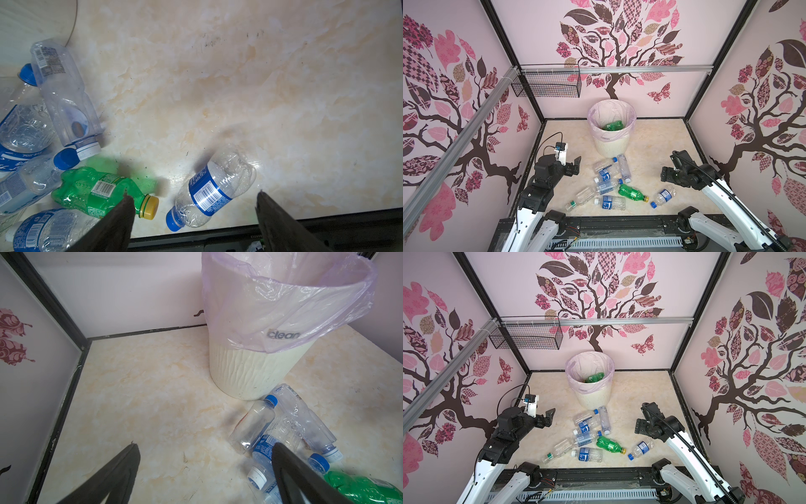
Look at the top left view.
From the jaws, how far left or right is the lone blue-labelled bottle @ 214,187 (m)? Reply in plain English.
To be in line with the lone blue-labelled bottle @ 214,187, the fingertips should slide 0.027 meters to the right.

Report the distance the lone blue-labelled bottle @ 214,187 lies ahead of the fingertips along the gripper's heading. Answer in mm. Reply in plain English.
Measured along the approach axis, the fingertips are short of the lone blue-labelled bottle @ 214,187 by 65 millimeters.

